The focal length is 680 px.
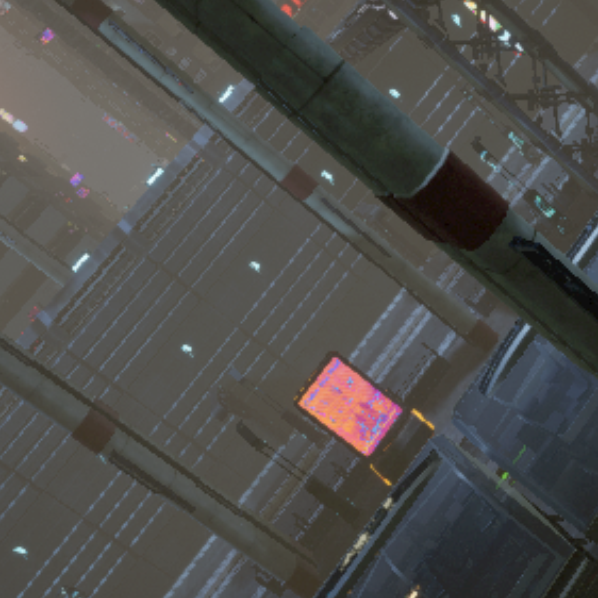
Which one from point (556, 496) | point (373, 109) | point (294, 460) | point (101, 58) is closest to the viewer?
point (373, 109)

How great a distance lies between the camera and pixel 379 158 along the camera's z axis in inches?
328

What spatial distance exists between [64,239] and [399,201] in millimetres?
42133

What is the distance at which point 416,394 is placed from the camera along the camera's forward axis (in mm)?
27928

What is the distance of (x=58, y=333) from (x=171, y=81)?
1807 cm

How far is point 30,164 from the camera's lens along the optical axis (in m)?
55.6

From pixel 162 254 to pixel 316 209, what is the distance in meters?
14.1

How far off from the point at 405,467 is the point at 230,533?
640cm

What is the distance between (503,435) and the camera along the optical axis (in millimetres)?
23646

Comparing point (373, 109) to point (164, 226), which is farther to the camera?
point (164, 226)

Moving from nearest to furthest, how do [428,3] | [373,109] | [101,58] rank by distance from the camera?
[373,109] → [428,3] → [101,58]

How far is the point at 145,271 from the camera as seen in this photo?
36.0 m

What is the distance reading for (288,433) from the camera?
39.0 metres

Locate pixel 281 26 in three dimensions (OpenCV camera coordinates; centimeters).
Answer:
(-20, -331, 784)

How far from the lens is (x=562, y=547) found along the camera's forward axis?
47.9ft

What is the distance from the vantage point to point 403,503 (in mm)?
14802

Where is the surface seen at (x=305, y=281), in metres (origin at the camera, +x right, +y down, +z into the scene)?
(0.47, -1.17, 37.28)

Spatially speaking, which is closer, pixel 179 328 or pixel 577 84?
pixel 577 84

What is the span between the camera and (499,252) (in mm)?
8702

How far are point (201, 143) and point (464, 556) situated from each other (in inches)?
1054

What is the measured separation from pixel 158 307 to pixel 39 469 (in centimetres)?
964

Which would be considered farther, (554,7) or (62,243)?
(62,243)

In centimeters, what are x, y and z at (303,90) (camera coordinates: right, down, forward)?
(6, -257, 804)
